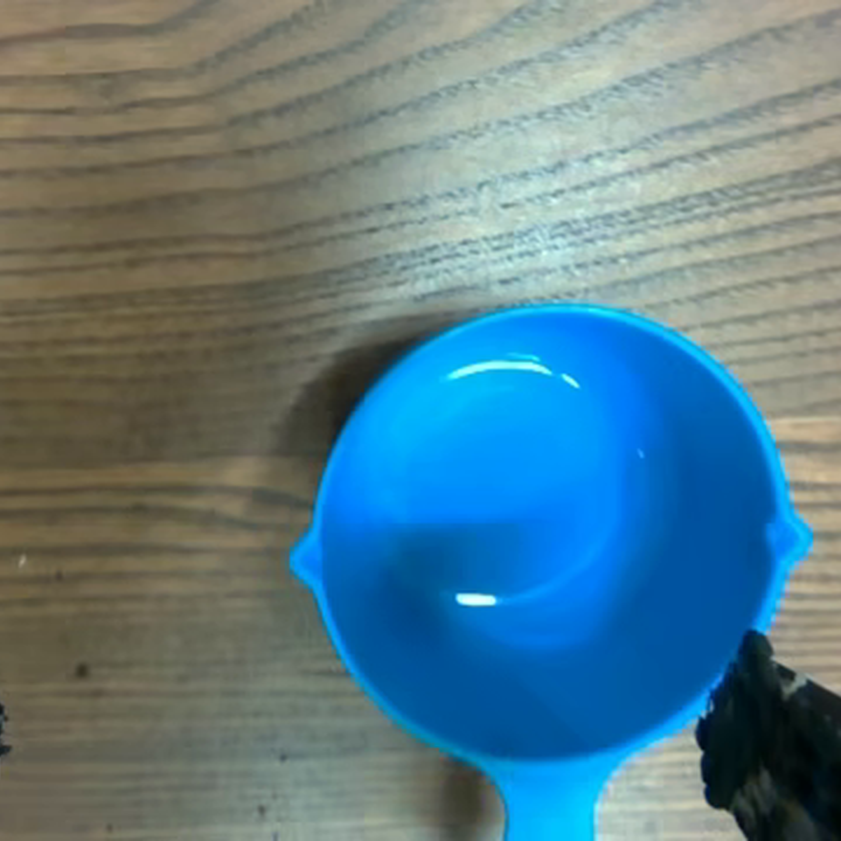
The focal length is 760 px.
- the bright blue bowl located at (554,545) lateral side relative to the gripper: Right
- the bright blue bowl ahead of fingertips along the gripper's pointing direction: 8.0 cm
